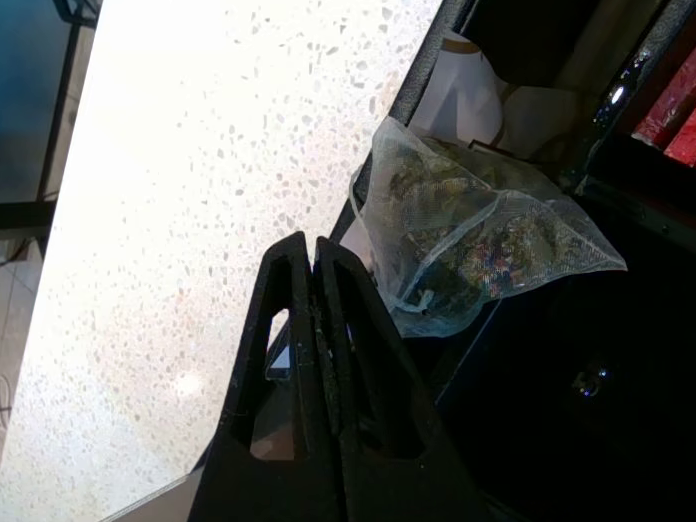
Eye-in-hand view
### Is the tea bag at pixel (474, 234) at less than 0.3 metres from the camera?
Yes

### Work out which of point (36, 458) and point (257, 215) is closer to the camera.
point (257, 215)

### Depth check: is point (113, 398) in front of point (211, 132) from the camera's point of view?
No

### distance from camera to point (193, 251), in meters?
Maybe 0.320 metres.

